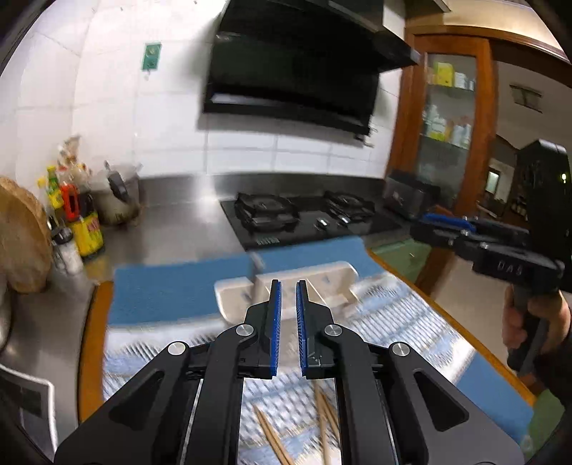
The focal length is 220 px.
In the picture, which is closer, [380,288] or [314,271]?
[314,271]

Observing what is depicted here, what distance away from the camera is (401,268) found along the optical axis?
1.010 meters

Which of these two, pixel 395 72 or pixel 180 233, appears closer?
pixel 180 233

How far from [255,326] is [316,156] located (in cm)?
114.3

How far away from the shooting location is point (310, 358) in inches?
2.45

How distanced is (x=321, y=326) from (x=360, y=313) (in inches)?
15.41

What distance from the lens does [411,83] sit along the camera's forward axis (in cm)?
104.8

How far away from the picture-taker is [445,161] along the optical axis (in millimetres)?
1049

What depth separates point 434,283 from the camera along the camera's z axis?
1.171 m

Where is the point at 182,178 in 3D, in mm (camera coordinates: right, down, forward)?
(-453, -227, 852)

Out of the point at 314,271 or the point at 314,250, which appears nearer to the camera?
the point at 314,271

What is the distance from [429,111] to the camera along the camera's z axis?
41.50 inches

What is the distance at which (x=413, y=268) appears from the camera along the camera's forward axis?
3.630ft

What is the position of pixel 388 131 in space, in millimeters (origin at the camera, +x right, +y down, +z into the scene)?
(672, -669, 1263)

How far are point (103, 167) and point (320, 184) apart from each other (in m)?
1.081

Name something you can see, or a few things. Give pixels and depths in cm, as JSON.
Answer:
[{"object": "blue-and-white checked cloth", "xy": [393, 315], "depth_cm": 41.2}]

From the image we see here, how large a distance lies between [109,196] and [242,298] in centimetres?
63.7

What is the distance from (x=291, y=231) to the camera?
0.771 m
